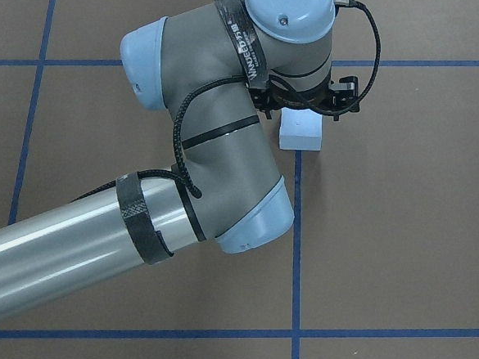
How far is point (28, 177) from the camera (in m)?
0.826
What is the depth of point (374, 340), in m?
0.758
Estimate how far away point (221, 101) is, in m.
0.496
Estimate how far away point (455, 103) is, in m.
0.880
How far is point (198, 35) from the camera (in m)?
0.493
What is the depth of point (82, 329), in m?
0.758
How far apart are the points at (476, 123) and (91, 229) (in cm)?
58.8
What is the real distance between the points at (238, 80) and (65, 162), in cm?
44.6
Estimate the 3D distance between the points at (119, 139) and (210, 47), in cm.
41.9
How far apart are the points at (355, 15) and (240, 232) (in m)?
0.531
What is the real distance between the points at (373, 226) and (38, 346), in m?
0.471
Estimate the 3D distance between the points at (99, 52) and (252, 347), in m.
0.503
